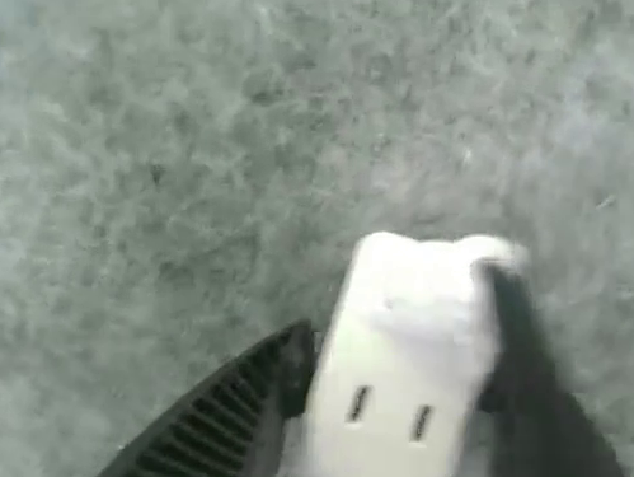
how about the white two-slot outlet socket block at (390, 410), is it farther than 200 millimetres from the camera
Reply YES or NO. NO
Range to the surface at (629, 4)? approx. 111 millimetres
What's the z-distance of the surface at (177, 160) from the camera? approx. 125 millimetres
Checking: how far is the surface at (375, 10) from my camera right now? approx. 117 millimetres
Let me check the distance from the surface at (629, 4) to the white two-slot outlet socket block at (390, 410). approx. 93 millimetres
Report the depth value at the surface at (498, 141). approx. 116 millimetres
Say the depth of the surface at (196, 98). approx. 123 millimetres
